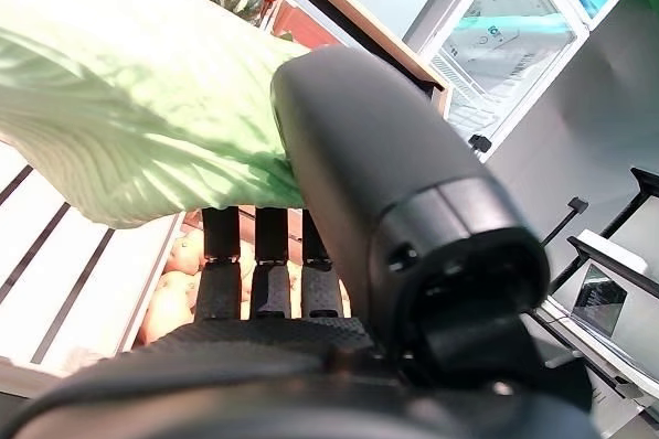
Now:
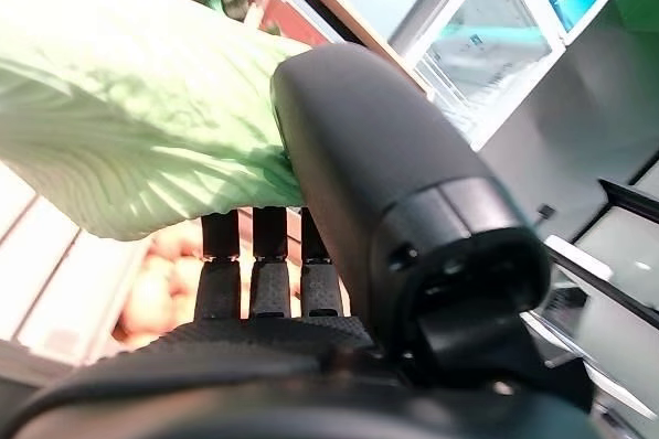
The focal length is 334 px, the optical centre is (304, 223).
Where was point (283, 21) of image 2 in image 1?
[295, 28]
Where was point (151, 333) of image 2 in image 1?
hidden
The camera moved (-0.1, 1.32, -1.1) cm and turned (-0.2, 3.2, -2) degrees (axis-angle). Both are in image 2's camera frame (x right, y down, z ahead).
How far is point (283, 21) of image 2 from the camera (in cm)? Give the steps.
Same point in image 1: (295, 28)
Lens distortion: small
Corrected for the turn = (295, 28) rotated by (0.2, -3.2, 2) degrees = (283, 25)
Disparity in y = 25 - 21 = 4 px, too small to triangulate
Depth by eye ≈ 76.3 cm
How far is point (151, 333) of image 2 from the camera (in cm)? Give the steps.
Same point in image 1: hidden, so can't triangulate
Depth by eye ≈ 43.9 cm
